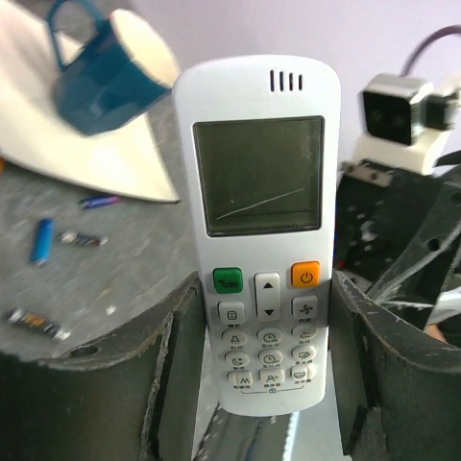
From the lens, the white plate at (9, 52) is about 35.8 cm away.
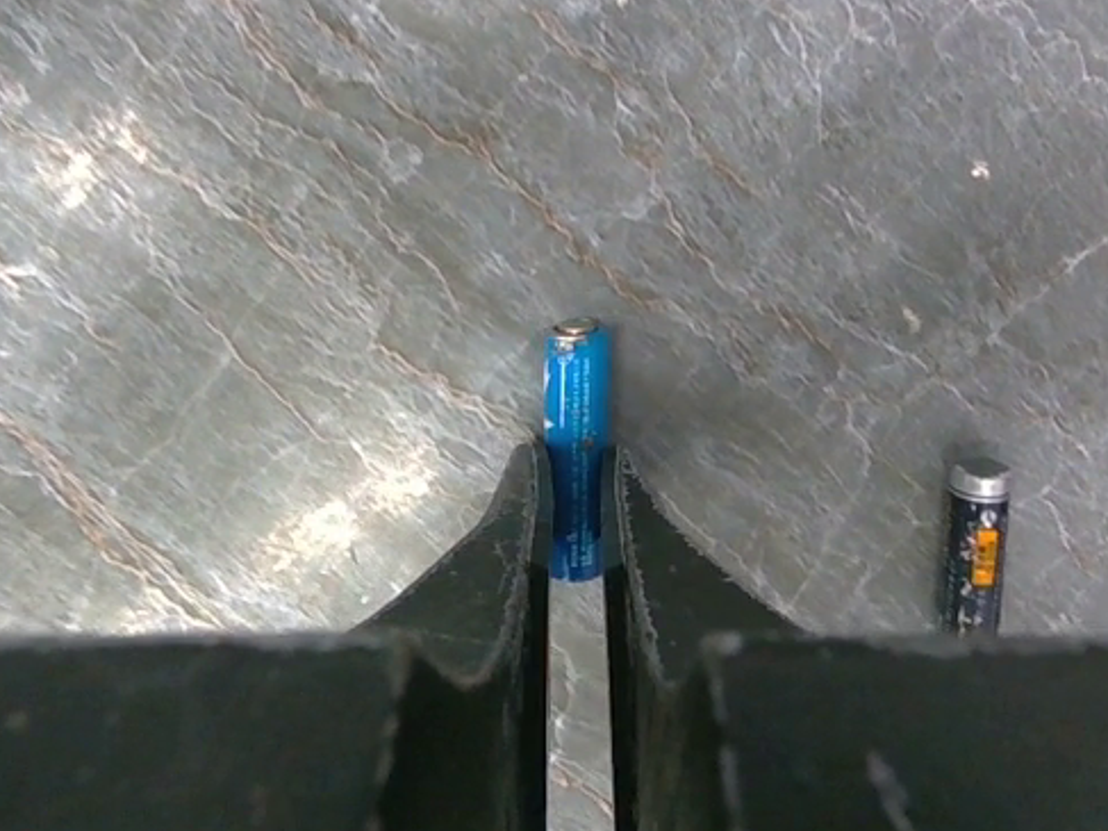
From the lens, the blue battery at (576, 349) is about 14.1 cm away.
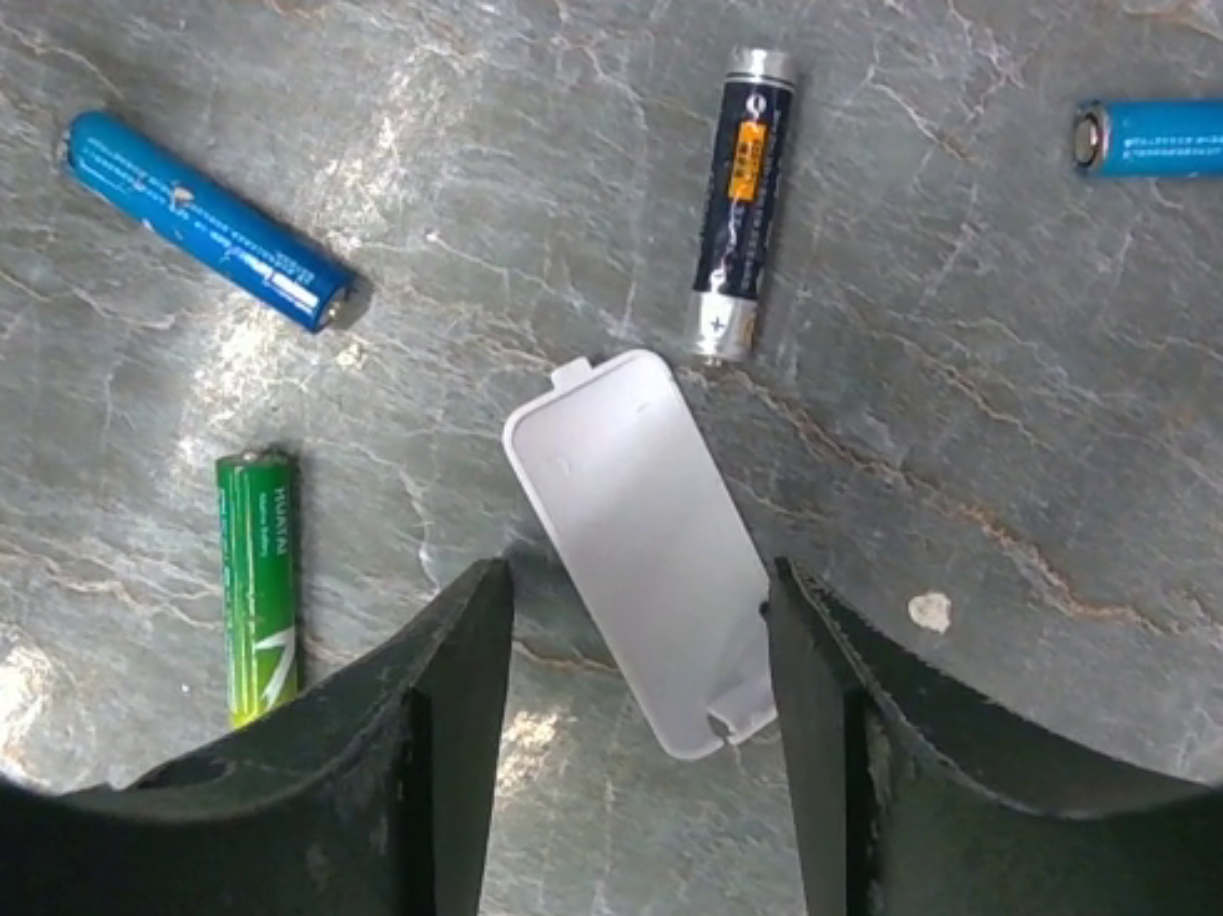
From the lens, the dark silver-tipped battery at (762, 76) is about 13.0 cm away.
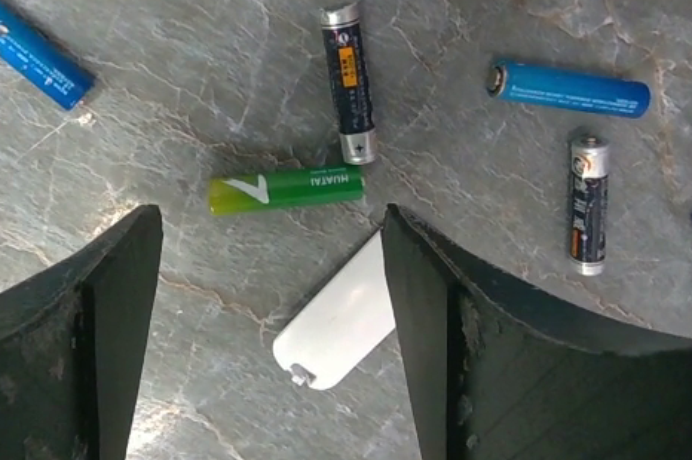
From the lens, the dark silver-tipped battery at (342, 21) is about 14.4 cm away.
